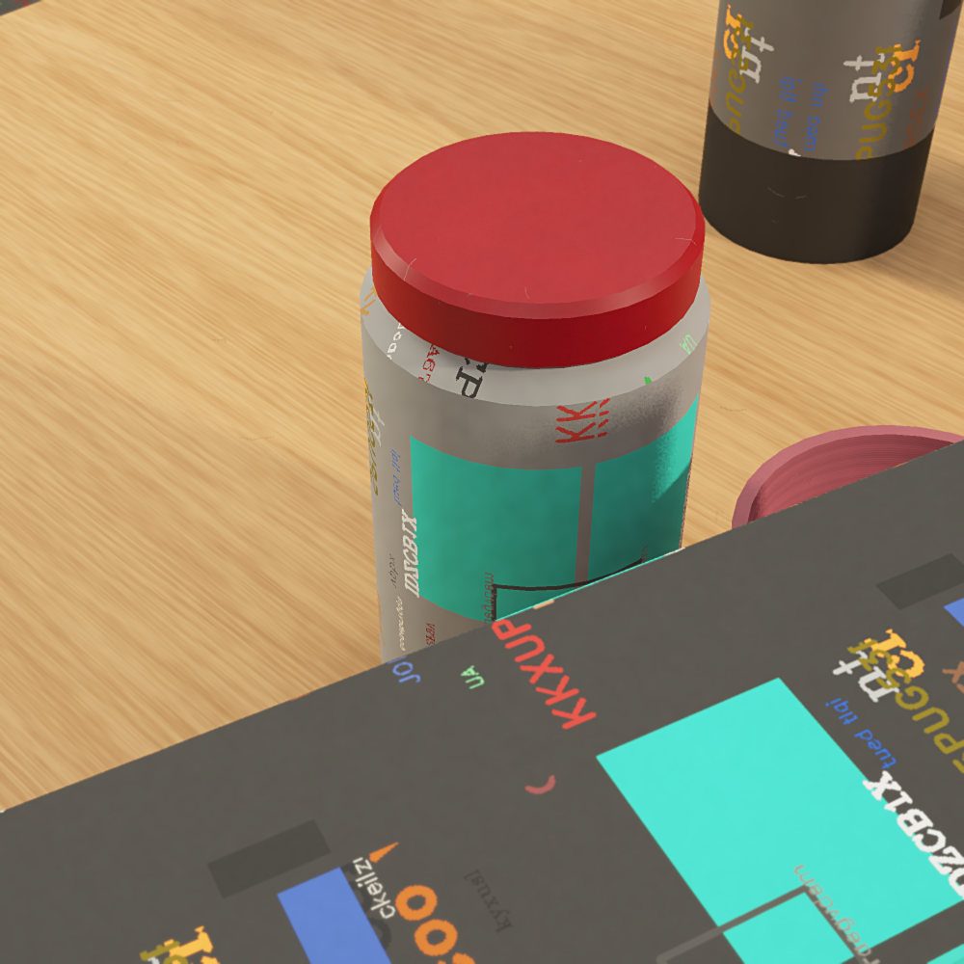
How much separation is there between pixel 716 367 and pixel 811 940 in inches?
13.44

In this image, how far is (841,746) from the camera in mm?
171

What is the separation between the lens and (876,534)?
19.6 cm

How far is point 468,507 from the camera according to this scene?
312mm

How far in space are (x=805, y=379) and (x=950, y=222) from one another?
11.0 cm

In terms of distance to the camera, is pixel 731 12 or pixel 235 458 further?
pixel 731 12

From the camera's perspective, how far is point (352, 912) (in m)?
0.155

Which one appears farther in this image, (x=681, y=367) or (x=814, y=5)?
(x=814, y=5)

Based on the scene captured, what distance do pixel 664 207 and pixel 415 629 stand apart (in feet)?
0.360

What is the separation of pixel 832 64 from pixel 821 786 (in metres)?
0.355

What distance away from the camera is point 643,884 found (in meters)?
0.158

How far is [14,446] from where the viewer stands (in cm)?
45.4

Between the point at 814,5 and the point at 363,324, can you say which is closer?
the point at 363,324

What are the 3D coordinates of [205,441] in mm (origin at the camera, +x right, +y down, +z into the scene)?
(-81, -12, 455)

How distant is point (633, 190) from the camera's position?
12.22 inches

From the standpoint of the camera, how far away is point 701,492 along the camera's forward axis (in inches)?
17.32

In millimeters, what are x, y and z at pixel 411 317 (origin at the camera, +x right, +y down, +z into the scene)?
(-13, -31, 295)
